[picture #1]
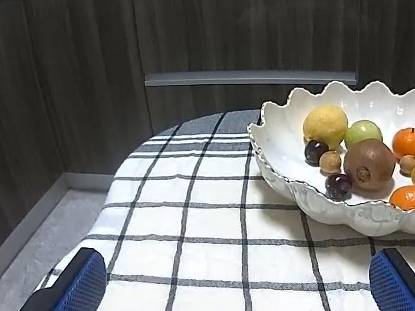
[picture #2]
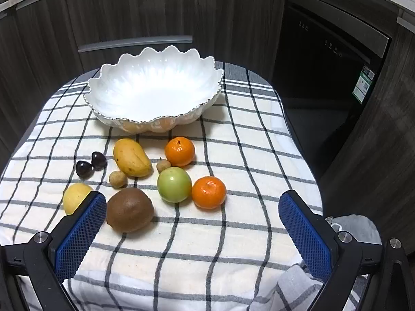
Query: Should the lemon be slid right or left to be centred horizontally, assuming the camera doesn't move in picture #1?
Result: left
